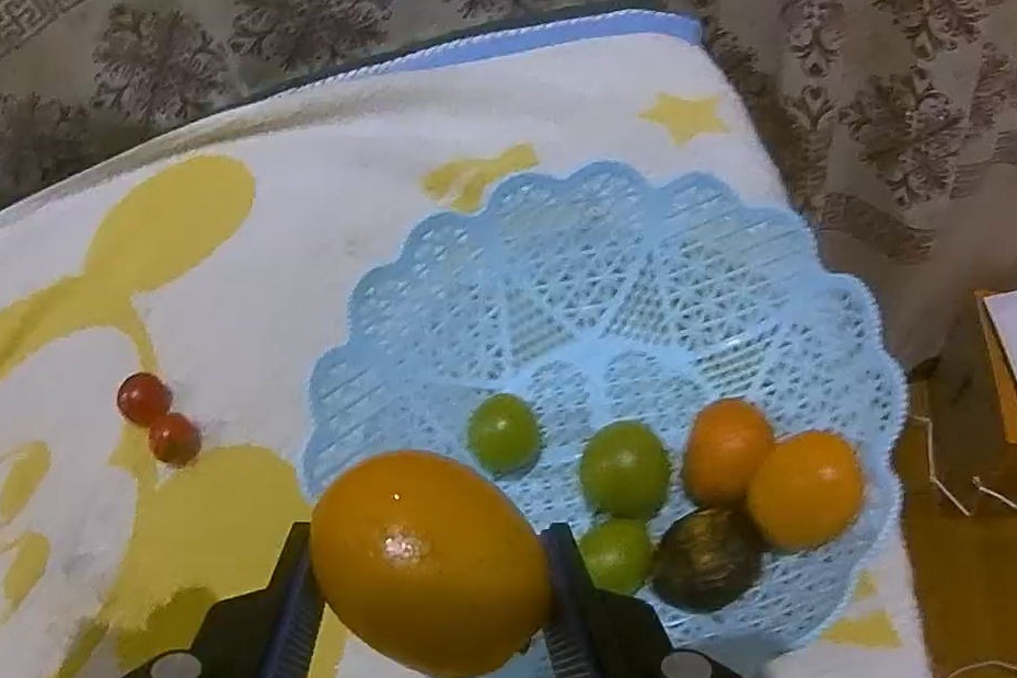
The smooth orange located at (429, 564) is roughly 4 centimeters across.
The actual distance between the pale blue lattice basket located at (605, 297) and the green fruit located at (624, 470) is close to 9 centimeters.
